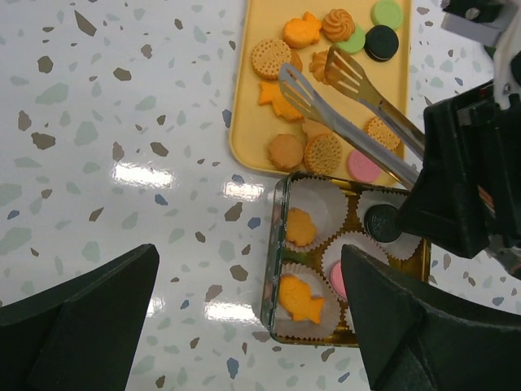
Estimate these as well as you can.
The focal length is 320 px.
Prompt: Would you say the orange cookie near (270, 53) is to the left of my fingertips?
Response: no

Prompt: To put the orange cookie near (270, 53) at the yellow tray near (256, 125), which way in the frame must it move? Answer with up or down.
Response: down

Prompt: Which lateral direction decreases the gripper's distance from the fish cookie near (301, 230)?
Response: right

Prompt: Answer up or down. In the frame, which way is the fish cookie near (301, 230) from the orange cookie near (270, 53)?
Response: down

